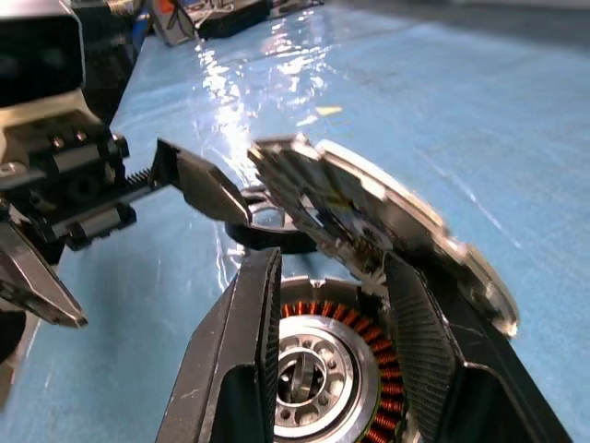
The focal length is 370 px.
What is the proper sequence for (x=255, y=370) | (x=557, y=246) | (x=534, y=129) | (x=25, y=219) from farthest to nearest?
(x=534, y=129), (x=557, y=246), (x=25, y=219), (x=255, y=370)

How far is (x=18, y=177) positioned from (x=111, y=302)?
0.367 ft

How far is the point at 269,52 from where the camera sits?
65.6cm

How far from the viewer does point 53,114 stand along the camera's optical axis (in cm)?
16.6

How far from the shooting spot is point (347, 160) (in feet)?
0.286

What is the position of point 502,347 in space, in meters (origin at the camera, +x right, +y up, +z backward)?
(0.037, -0.021, -0.063)

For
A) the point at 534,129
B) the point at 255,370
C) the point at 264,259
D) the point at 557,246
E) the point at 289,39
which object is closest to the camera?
the point at 255,370

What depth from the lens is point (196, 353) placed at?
0.214ft

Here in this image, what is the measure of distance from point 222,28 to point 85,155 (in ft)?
2.597

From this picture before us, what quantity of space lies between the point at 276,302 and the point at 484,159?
0.838ft

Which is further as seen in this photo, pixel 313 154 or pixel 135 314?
pixel 135 314

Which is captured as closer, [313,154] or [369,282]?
[313,154]

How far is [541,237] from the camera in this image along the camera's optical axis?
0.670 ft

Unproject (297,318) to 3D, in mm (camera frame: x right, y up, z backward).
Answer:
(3, -41, -158)

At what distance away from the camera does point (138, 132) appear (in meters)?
0.471

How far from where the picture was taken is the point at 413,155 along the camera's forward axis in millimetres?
299

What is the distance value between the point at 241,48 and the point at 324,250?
695 mm

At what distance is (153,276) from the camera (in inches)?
9.71

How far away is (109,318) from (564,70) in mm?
469

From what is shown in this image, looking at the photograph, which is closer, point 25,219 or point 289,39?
point 25,219

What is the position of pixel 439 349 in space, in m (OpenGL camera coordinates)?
(0.027, -0.023, -0.065)

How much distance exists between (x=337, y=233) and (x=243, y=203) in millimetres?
45

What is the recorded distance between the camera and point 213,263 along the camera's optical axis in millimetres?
244
